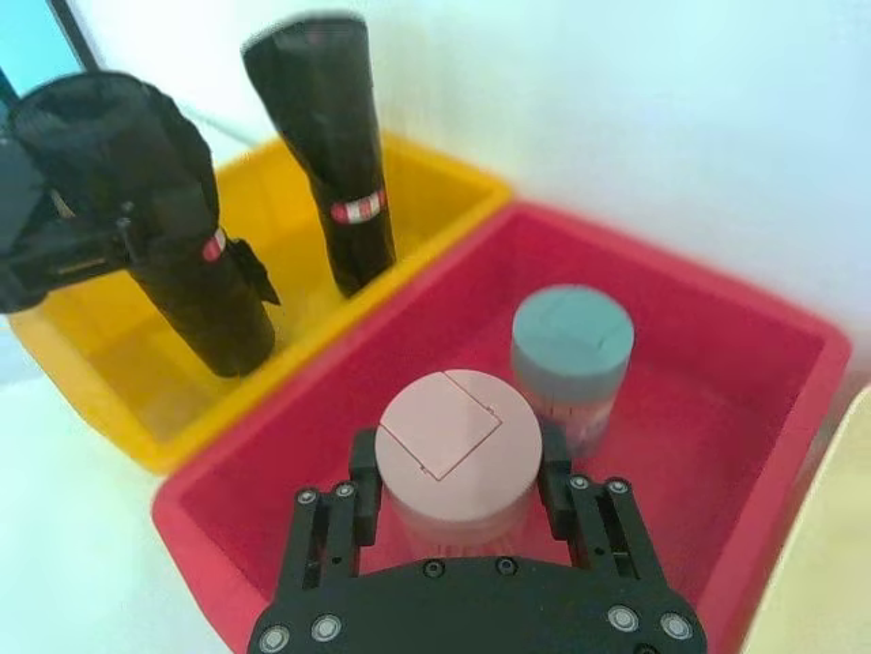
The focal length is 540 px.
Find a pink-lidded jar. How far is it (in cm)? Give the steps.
Position in the image: (457, 439)
Edge pixels: (379, 466), (539, 460)
Span in pixels = sqrt((539 - 379)^2 + (466 - 460)^2) = 160 px
Physical span: about 4.4 cm
Depth = focal length * physical span / span in pixels = 540 * 4.4 / 160 = 14.8 cm
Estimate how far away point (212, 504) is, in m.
0.209
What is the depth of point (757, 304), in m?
0.241
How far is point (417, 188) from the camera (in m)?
0.362
